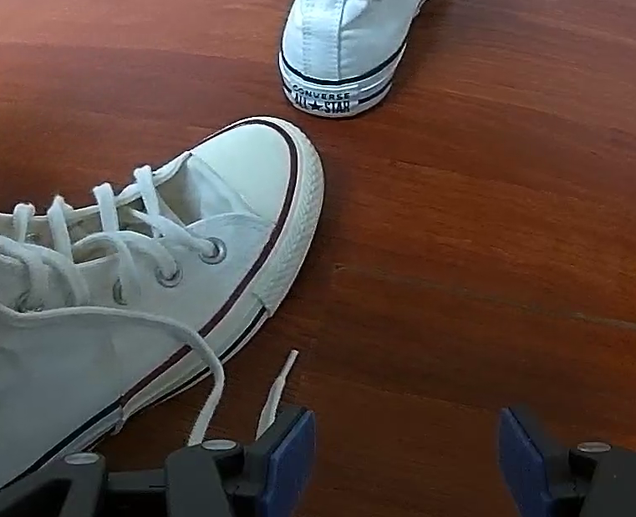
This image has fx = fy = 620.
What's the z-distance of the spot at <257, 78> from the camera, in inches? Looks like 15.0 in.
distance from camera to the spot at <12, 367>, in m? Estimated at 0.208 m.
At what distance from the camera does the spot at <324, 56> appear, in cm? It's roughly 31.9 cm from the lens.
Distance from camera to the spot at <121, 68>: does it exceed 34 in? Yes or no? no
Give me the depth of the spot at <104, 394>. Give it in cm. Looks like 23.7 cm.
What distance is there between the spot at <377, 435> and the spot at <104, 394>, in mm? Best guess: 115 mm.
